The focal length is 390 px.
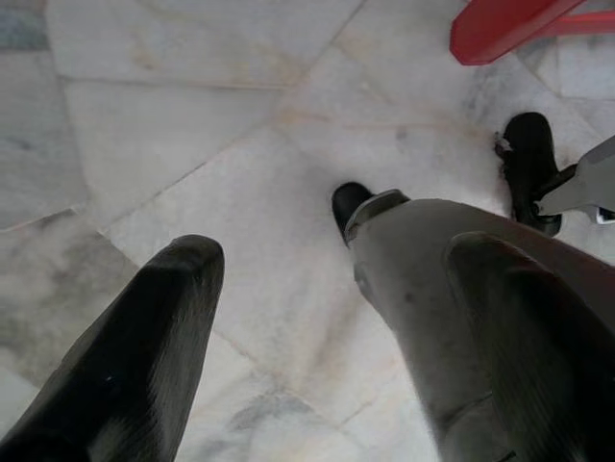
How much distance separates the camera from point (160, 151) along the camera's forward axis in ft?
1.950

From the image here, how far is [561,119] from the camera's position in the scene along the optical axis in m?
0.592

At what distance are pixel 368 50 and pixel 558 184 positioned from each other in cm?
32.1

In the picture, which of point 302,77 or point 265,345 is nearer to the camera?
point 302,77

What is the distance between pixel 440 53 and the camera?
1.882ft

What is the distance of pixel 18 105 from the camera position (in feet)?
1.926

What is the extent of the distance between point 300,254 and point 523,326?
0.554 meters

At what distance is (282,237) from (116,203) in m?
0.264

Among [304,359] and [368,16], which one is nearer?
[368,16]

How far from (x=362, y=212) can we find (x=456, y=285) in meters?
0.245

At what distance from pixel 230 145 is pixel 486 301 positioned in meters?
0.555

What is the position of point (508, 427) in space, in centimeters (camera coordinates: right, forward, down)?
(3.9, 7.7, 3.9)

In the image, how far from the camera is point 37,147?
0.596 m

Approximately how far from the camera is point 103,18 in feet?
1.847

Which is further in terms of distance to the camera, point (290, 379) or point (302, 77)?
point (290, 379)

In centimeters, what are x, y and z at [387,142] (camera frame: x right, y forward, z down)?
(11.7, 59.6, -13.6)

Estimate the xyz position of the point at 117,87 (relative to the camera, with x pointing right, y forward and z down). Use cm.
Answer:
(-28.9, 57.9, -21.6)

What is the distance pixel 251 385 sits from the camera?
2.164 ft

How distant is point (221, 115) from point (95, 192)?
0.233 meters

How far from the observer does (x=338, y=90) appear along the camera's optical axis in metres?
0.582

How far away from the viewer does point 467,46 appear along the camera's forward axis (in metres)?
0.540
